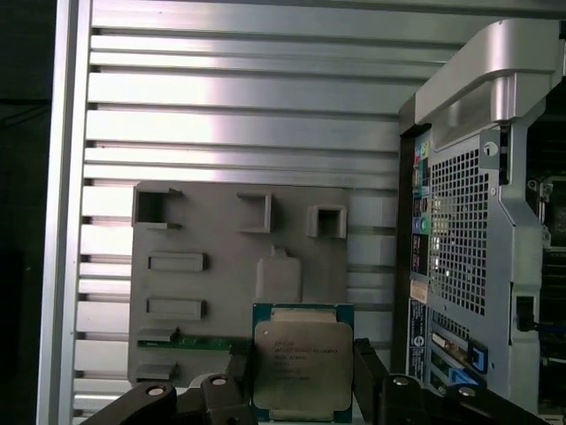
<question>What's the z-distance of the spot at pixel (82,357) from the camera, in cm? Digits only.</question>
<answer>36.0</answer>
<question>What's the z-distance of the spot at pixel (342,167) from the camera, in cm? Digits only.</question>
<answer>36.8</answer>
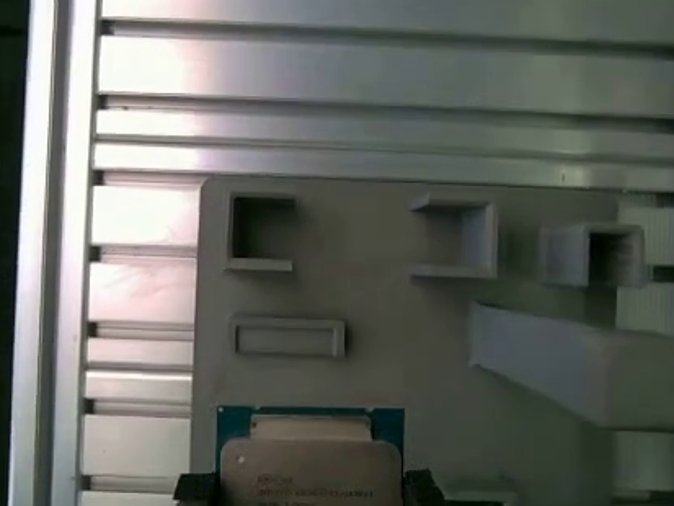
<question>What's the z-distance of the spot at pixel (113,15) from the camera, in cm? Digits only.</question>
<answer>33.0</answer>
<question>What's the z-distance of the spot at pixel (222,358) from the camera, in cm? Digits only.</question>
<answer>32.8</answer>
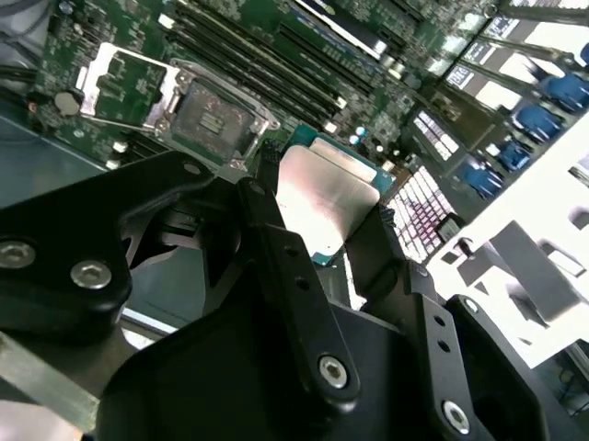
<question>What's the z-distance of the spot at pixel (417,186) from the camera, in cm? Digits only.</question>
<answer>29.1</answer>
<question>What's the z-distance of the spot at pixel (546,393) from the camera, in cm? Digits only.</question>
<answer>8.4</answer>
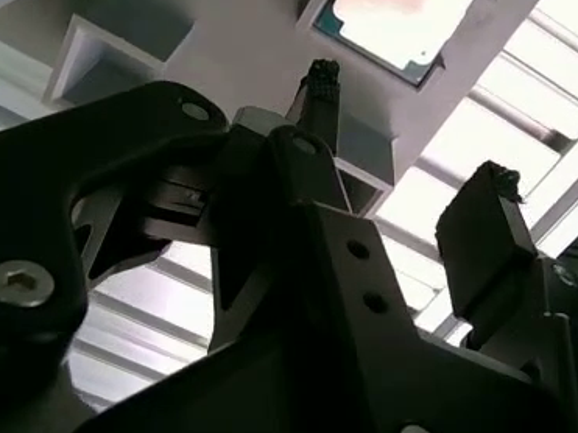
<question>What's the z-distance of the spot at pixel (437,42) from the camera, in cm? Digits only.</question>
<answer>22.3</answer>
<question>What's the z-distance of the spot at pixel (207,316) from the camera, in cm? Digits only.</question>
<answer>34.4</answer>
